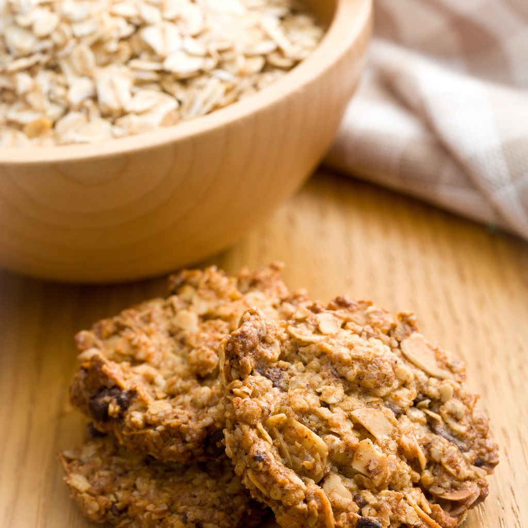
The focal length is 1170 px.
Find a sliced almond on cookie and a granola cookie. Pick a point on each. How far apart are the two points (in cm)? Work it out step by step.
Sliced almond on cookie: at (423, 356), depth ~ 29.3 cm
Granola cookie: at (170, 363), depth ~ 30.4 cm
Offset across the image ~ 6.4 cm
Depth offset = 30.4 - 29.3 = 1.1 cm
Distance = sqrt(offset across the image**2 + depth offset**2) = sqrt(6.4**2 + 1.1**2) = 6.5 cm
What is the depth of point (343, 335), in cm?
28.7
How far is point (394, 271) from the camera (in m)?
0.376
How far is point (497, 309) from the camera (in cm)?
36.3
